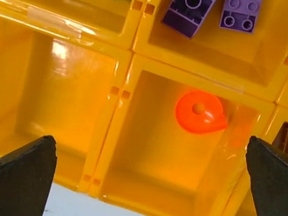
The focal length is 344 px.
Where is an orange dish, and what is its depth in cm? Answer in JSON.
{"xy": [201, 113], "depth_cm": 34.1}
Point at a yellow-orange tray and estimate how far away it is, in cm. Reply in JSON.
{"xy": [130, 69], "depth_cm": 26.9}
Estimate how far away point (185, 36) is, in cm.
31.7
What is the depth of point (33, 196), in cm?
12.3
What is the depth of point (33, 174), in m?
0.124
